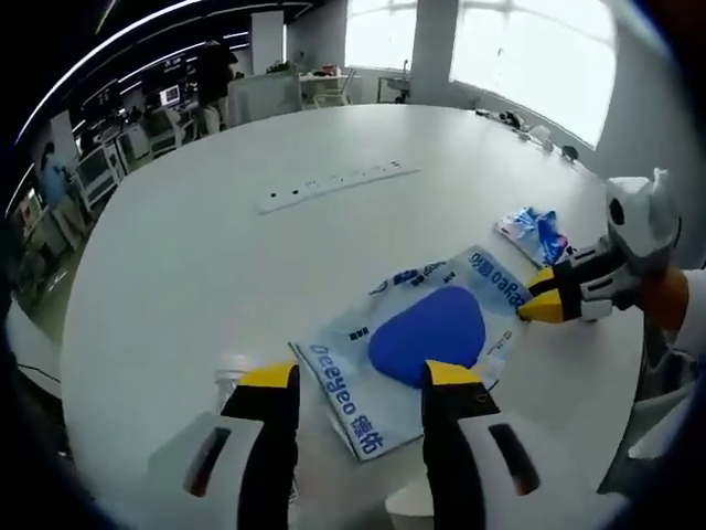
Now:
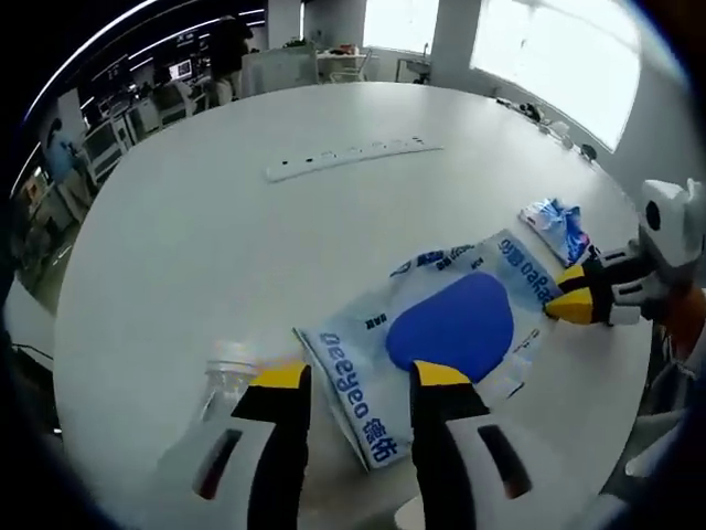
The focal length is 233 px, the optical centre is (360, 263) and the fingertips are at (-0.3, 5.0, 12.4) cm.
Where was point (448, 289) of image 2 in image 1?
[422, 302]
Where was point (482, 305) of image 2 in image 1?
[454, 314]
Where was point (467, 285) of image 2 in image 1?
[439, 297]
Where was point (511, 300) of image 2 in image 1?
[482, 308]
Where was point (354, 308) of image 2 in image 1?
[339, 323]
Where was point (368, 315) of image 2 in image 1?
[352, 329]
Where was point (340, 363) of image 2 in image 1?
[329, 369]
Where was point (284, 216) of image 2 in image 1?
[274, 246]
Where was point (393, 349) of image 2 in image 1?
[374, 356]
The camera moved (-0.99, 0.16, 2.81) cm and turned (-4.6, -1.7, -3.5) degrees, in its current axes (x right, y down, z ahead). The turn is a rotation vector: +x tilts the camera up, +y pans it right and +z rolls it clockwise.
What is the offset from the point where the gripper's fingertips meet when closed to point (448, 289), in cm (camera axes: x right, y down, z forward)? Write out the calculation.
In image 1: (422, 302)
Lens distortion: too large to triangulate
Depth by eye ≈ 17.2 cm
Right of the camera ≈ 6.9 cm
Down from the camera ≈ 2.1 cm
Offset = (right, down, depth) - fingertips = (6.9, 2.1, 17.2) - (-0.3, 5.0, 12.4) = (7.2, -2.9, 4.8) cm
Is that point where the fingertips would close? no
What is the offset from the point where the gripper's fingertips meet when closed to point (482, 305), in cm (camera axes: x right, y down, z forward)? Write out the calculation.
In image 1: (454, 314)
Lens distortion: too large to triangulate
Depth by eye ≈ 16.4 cm
Right of the camera ≈ 9.7 cm
Down from the camera ≈ 3.3 cm
Offset = (right, down, depth) - fingertips = (9.7, 3.3, 16.4) - (-0.3, 5.0, 12.4) = (10.0, -1.7, 4.0) cm
Is that point where the fingertips would close? no
